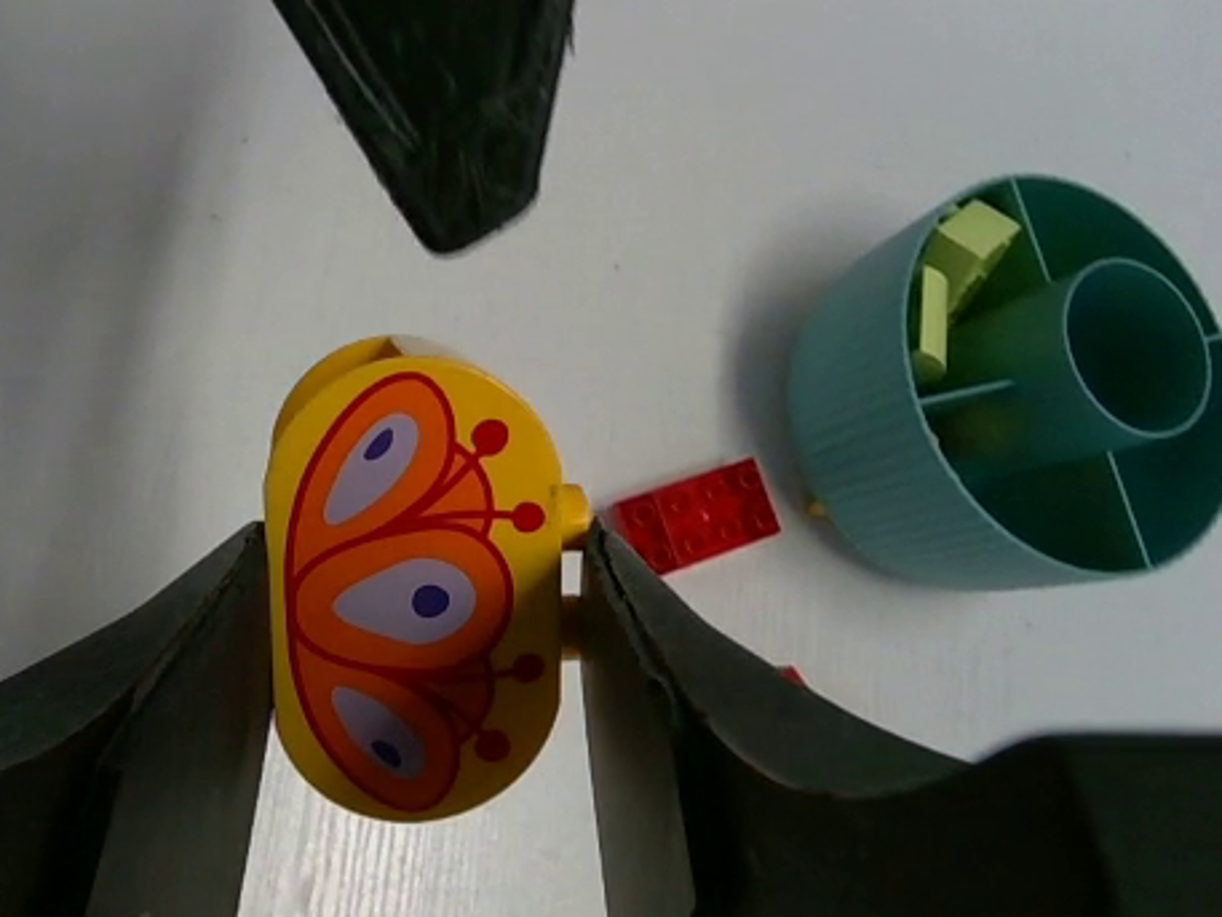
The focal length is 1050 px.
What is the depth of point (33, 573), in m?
0.34
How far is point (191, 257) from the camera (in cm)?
38.4
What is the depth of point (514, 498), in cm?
13.6
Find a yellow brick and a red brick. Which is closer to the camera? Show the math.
Yellow brick: at (407, 648), depth ≈ 13.7 cm
Red brick: at (699, 511), depth ≈ 39.7 cm
Depths: 13.7 < 39.7
Closer to the camera: yellow brick
